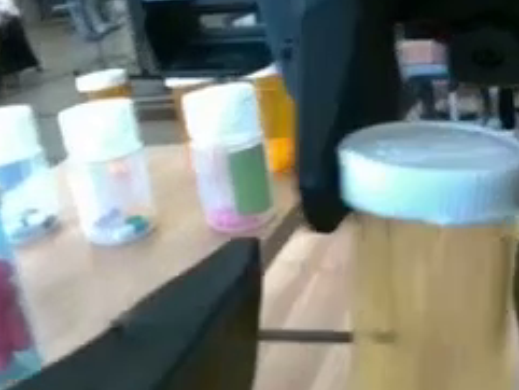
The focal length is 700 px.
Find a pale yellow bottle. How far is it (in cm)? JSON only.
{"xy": [431, 171], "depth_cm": 9.1}
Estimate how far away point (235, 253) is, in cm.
9.7
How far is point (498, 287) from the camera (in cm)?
10.1
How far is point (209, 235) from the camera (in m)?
0.313
